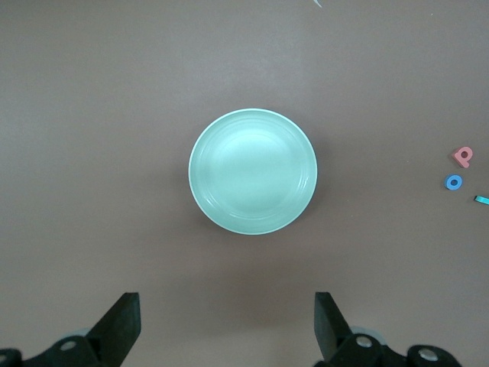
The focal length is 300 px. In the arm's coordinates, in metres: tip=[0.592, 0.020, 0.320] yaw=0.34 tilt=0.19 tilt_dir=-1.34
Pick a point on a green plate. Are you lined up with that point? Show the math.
Green plate: pixel (254, 166)
Where the gripper would land: (244, 170)
Offset right in the image: about 0.016 m
Offset up in the image: about 0.006 m
Image right, in the arm's axes = (cos(yaw), sin(yaw)) = (cos(0.34), sin(0.34)) = (0.943, 0.333)
Image up, in the arm's axes = (-sin(yaw), cos(yaw)) = (-0.333, 0.943)
Move = offset right * image right + offset up * image up = 0.016 * (0.943, 0.333) + 0.006 * (-0.333, 0.943) = (0.013, 0.011) m
Goal = tip + move = (0.592, 0.020) + (0.013, 0.011) = (0.605, 0.031) m
Distance to move = sqrt(0.013^2 + 0.011^2) = 0.017 m
Lined up (within 0.02 m)? 0.017 < 0.02, so yes
